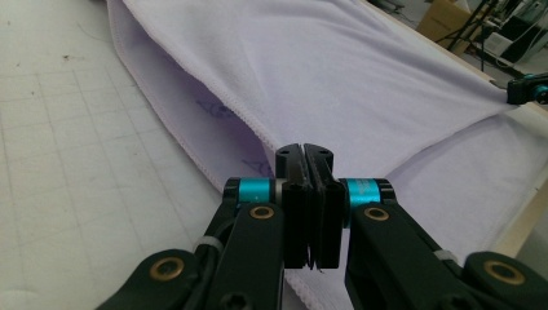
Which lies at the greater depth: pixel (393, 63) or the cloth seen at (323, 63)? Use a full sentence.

Between the cloth seen at (323, 63) and pixel (393, 63), the one that lies farther from the camera is pixel (393, 63).

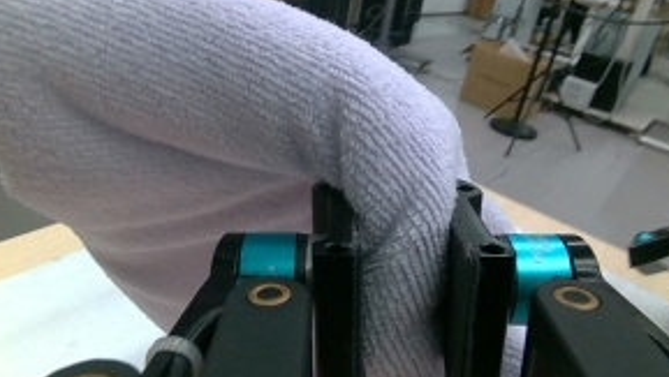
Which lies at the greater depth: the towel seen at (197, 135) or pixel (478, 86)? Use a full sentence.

Between pixel (478, 86) and the towel seen at (197, 135), the one that lies farther from the camera is pixel (478, 86).

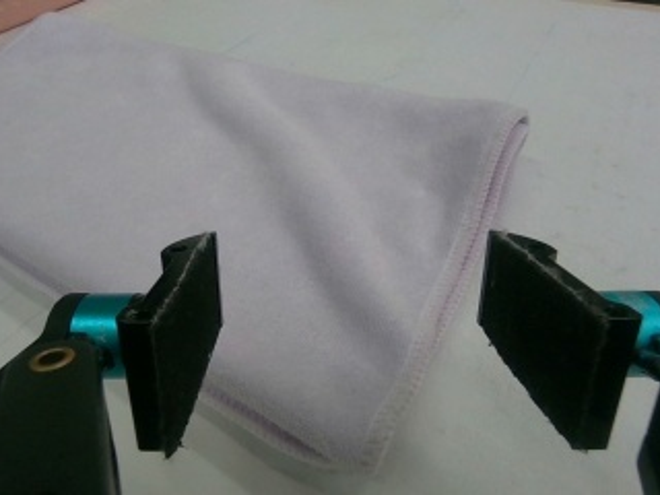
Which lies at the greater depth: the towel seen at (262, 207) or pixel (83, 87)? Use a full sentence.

Between pixel (83, 87) and the towel seen at (262, 207), the one that lies farther from the camera is pixel (83, 87).

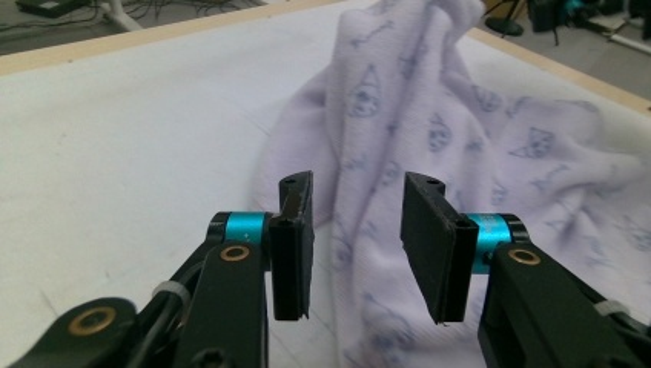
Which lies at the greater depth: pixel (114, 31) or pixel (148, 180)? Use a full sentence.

Between pixel (148, 180) and pixel (114, 31), the one that lies farther from the camera is pixel (114, 31).

